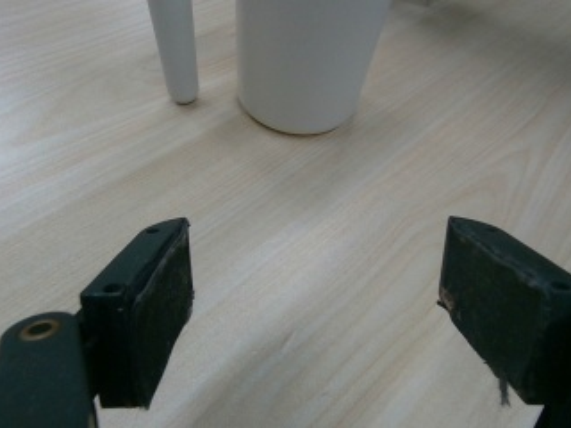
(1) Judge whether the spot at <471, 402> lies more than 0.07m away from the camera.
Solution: Yep
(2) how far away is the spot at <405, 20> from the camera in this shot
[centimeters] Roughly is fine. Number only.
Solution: 31
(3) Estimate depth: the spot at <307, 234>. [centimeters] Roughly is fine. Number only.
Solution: 18
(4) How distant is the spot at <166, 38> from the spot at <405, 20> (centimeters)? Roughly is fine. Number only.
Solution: 21
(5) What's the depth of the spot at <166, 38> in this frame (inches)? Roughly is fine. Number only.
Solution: 7
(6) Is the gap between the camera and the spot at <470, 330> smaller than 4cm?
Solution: Nope
